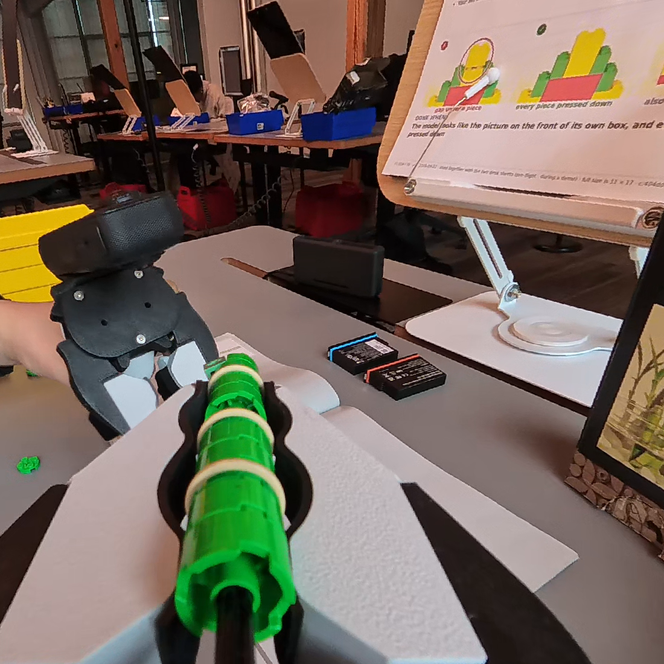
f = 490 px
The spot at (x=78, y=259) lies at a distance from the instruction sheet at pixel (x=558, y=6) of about 14.5 in.
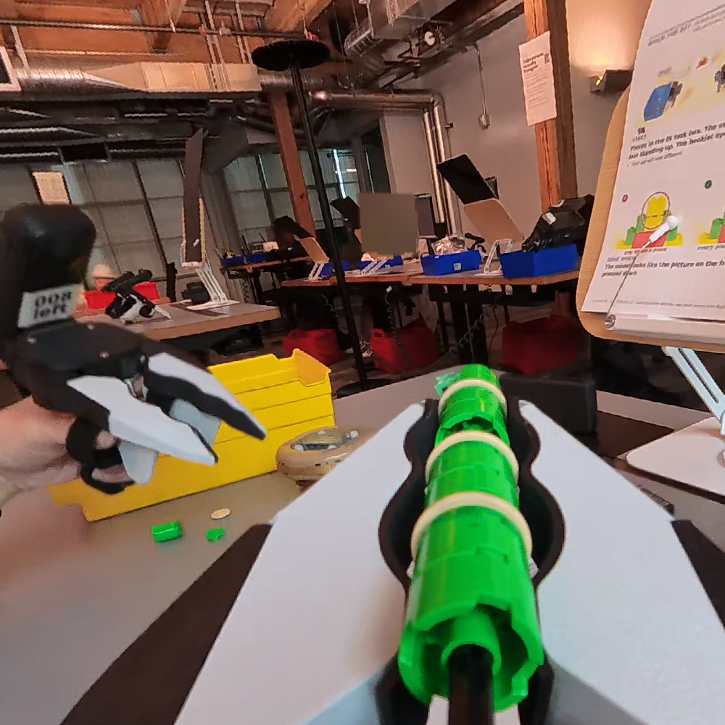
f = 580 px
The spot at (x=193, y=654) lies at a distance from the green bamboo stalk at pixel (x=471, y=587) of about 1.4 in.
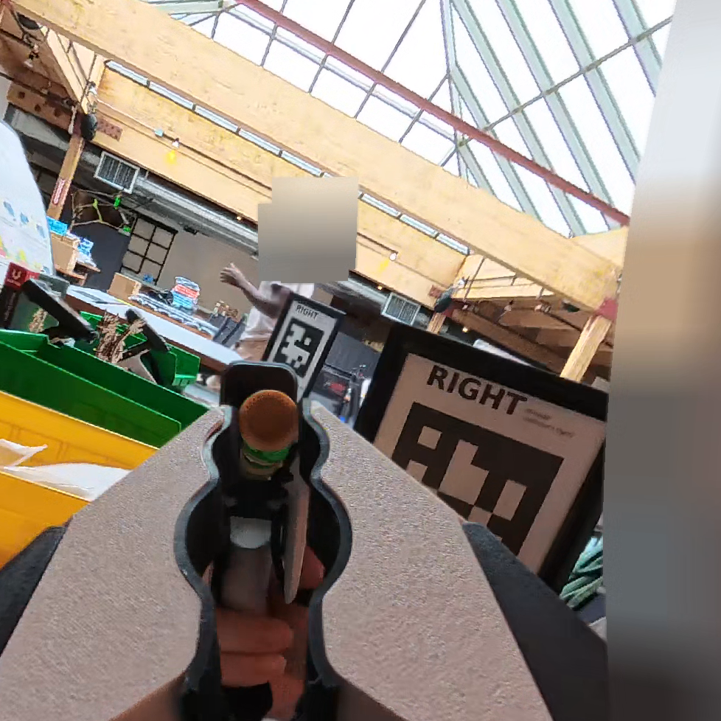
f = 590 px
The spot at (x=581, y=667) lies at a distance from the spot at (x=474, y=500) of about 21.7 in.
